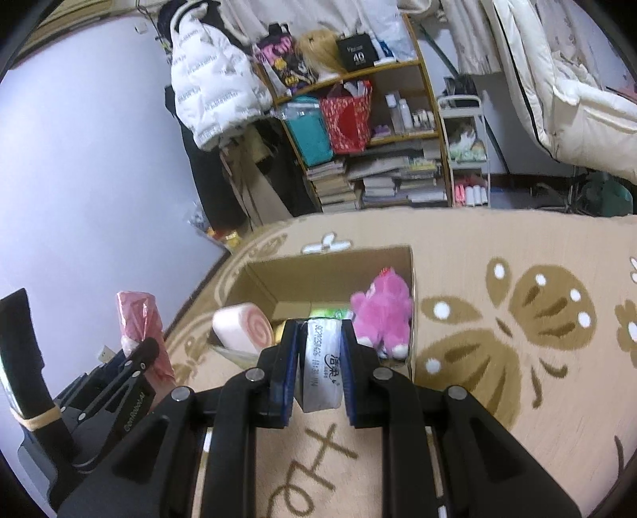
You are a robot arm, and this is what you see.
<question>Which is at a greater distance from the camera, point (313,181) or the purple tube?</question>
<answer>This photo doesn't show any purple tube.</answer>
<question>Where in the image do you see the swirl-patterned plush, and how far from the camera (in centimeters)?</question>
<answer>(243,329), 27.2 centimeters</answer>
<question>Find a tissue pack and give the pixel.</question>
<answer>(321,365)</answer>
